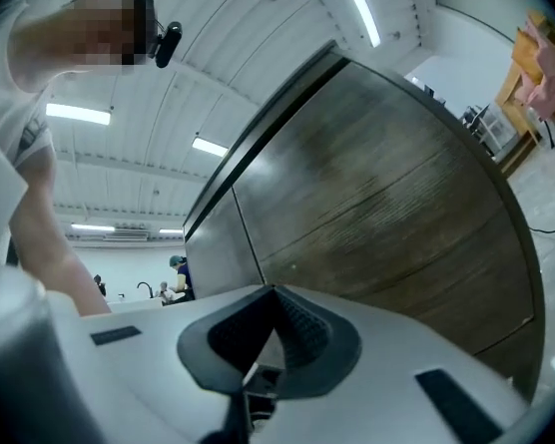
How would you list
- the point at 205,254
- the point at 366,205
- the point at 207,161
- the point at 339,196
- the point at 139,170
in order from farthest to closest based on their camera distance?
the point at 207,161 > the point at 139,170 > the point at 205,254 > the point at 339,196 > the point at 366,205

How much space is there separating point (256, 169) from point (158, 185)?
11.797 feet

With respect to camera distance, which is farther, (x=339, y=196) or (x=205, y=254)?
(x=205, y=254)

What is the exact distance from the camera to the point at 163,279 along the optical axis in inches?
152.35

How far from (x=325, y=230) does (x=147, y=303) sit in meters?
1.824

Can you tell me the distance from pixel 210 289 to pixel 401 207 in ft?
1.660

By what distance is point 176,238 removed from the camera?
4.734m

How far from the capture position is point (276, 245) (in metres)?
0.270

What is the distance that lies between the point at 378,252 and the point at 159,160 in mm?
3338

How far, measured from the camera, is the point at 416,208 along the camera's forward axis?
0.134m

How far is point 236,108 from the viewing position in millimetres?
2010

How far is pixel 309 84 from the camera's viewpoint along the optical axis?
0.714 feet

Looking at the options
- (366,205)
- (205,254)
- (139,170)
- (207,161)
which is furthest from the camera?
(207,161)

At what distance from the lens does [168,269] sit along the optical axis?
412.2 centimetres

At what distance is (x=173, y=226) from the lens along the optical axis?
407.1 centimetres

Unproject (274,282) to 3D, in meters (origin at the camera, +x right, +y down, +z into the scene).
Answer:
(-0.006, 0.113, 0.271)

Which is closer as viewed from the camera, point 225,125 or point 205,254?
point 205,254

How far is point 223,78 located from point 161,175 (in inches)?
80.46

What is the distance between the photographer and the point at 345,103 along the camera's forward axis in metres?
0.182

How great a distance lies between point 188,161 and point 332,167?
10.558 feet

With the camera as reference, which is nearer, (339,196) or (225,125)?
(339,196)

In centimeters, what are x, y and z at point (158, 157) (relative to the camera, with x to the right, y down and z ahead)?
(-218.2, -115.7, 218.5)

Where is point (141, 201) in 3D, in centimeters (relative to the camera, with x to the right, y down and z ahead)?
(-326.1, -45.8, 286.5)
